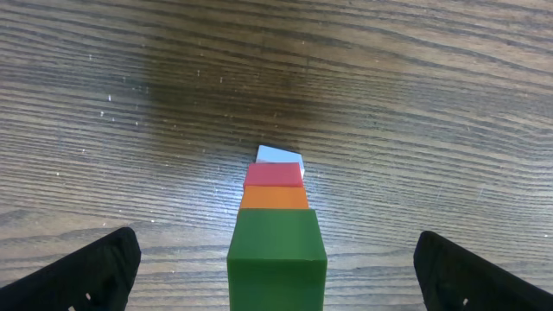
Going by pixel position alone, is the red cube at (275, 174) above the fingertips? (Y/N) Y.
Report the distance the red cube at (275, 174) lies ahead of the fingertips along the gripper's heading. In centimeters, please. 3.9 cm.
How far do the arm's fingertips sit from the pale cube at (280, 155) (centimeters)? 7.5 cm.
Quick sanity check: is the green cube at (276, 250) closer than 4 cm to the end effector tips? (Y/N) Y.
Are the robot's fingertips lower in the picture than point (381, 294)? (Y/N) N.
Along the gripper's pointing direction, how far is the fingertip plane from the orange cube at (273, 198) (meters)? 0.016 m.
